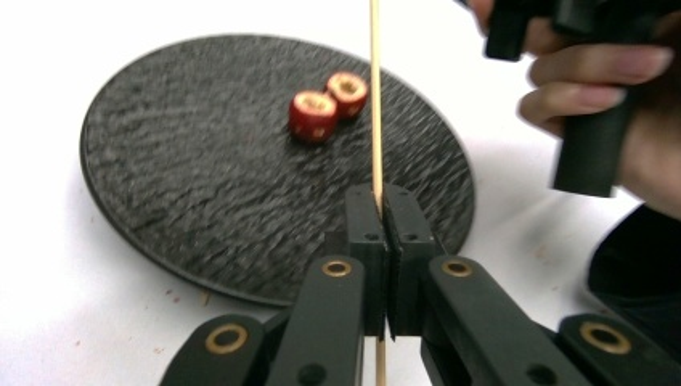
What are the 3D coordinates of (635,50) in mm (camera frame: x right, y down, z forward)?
(109, -52, 128)

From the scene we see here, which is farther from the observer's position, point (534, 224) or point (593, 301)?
point (534, 224)

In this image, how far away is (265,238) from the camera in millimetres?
155

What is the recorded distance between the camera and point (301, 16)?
0.347m

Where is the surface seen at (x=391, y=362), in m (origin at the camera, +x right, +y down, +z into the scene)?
(0.022, 0.071, 0.144)

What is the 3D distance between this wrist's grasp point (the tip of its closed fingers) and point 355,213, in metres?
0.023

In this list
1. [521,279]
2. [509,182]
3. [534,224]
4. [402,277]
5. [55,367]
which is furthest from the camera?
[509,182]

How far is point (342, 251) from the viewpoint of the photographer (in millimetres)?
83

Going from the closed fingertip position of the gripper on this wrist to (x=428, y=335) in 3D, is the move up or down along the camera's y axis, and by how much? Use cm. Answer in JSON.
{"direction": "down", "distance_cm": 2.4}

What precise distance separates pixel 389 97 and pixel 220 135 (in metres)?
0.123

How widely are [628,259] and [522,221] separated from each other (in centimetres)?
5.9

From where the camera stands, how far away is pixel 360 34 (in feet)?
1.164

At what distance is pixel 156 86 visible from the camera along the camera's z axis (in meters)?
0.193

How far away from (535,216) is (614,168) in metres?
0.102

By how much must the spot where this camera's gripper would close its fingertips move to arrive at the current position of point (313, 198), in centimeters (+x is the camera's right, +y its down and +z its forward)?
(-2.4, -0.3, 6.9)

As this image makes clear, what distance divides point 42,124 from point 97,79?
4.7 centimetres

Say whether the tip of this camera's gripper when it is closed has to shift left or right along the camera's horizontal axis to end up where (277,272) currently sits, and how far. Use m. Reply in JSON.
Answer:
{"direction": "left", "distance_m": 0.036}

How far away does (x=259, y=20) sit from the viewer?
317 millimetres

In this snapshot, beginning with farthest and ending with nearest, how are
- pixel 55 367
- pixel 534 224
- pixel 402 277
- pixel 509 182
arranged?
pixel 509 182, pixel 534 224, pixel 55 367, pixel 402 277

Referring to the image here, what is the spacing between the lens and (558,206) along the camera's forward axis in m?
0.250

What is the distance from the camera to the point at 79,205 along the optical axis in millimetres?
155

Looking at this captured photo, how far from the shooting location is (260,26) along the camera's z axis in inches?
12.21

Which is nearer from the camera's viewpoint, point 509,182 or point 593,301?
point 593,301

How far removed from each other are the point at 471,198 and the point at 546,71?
7.3 centimetres

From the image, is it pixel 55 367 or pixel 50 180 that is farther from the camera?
pixel 50 180

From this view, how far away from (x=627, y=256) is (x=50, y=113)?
318 millimetres

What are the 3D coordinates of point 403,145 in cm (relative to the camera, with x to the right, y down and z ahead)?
(4.2, -3.0, 22.6)
